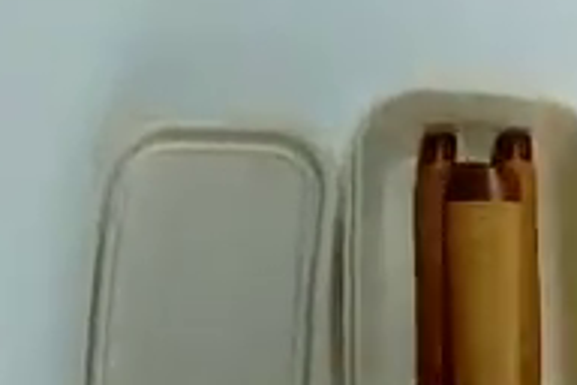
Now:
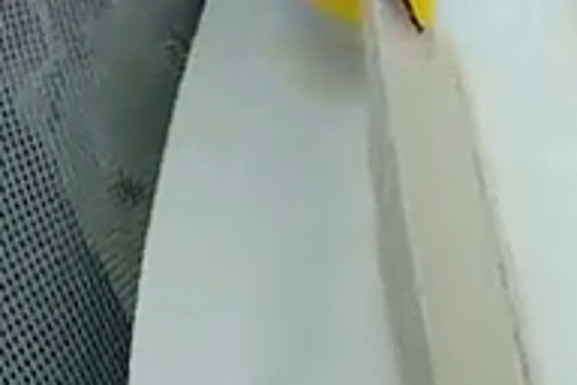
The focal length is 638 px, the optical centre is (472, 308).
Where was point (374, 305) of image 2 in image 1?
out of view
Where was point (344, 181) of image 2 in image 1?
out of view
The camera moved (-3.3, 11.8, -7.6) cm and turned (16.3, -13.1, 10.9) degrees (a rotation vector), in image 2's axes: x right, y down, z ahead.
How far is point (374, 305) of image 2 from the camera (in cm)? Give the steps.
Match in image 1: out of view, so can't triangulate
Depth by eye ≈ 18.4 cm
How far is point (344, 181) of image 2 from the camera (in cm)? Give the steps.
Match in image 1: out of view, so can't triangulate
Depth by eye ≈ 20.3 cm
